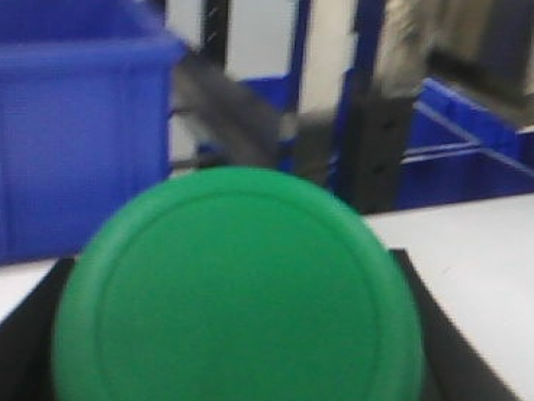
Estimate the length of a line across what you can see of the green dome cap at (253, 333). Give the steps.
Actual span ≈ 4.0 cm
Endpoints: (54, 333), (421, 333)
Span in the image = 421 - 54 = 367 px
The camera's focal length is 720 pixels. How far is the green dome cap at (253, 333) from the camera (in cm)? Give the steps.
Distance = focal length · actual span / span in the image = 720 · 4.0 / 367 = 7.8 cm
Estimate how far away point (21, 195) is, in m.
0.564
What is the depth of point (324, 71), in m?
0.604
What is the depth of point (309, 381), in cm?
7.6
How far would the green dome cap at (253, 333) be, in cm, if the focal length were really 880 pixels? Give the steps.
Distance = focal length · actual span / span in the image = 880 · 4.0 / 367 = 9.6 cm
